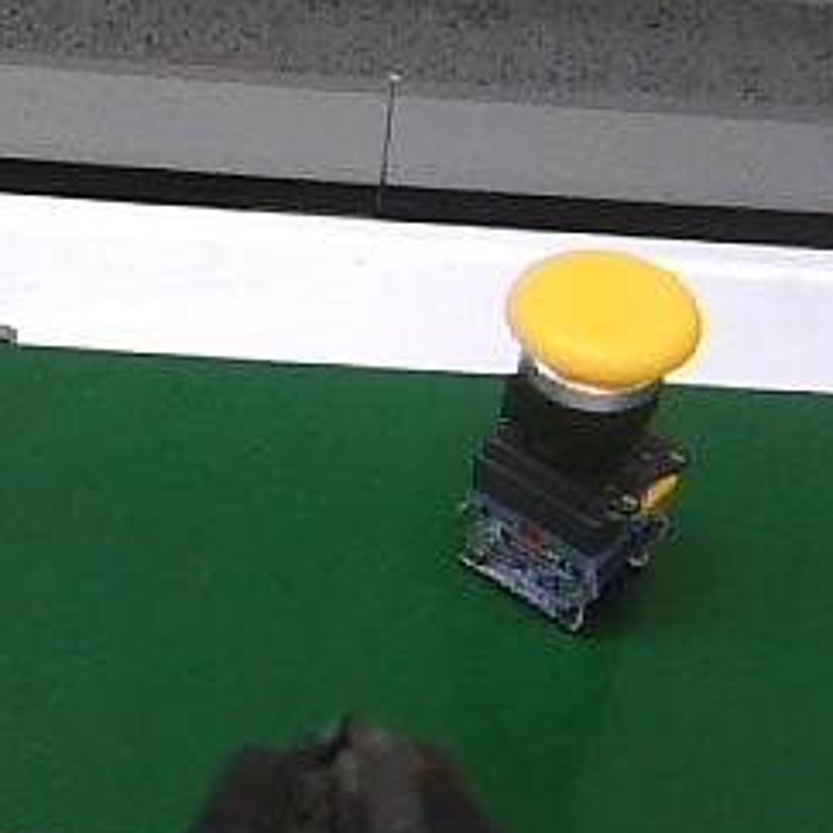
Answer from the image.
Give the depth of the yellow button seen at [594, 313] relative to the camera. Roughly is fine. It's 0.33 meters away.
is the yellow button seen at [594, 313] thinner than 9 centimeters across yep
